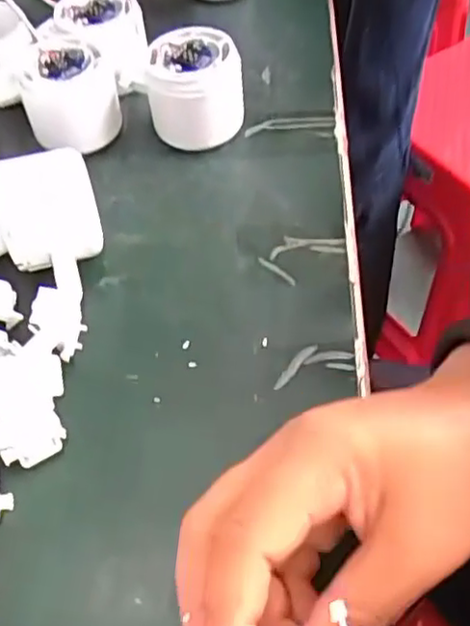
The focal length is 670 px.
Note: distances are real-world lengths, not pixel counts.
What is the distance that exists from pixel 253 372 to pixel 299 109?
0.201m

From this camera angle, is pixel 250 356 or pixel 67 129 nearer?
pixel 250 356

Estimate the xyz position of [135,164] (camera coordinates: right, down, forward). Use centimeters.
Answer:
(-6.3, -9.4, 43.0)

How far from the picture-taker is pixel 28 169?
356 millimetres

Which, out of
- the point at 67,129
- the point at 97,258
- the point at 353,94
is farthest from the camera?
the point at 353,94

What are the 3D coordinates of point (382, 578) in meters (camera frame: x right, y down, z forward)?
(0.047, 0.085, 0.210)

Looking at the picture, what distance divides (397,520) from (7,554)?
171 mm

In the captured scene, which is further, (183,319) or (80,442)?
(183,319)

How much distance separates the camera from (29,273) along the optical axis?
366mm

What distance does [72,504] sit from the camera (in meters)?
0.298

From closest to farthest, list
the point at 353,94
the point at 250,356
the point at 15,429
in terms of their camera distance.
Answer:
the point at 15,429 → the point at 250,356 → the point at 353,94

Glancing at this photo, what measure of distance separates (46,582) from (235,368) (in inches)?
5.17

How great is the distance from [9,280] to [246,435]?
158 mm

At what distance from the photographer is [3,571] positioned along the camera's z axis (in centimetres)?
27.9

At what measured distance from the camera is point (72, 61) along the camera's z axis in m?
0.416

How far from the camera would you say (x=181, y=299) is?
0.359 meters

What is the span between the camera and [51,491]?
0.300m

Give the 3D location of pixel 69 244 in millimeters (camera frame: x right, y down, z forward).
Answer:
(-89, -37, 363)

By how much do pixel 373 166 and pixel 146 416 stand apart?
1.955 ft

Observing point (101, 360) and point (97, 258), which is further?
point (97, 258)

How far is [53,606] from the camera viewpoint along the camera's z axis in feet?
0.887

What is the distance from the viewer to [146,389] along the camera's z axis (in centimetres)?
32.9

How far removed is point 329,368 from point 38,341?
144 millimetres
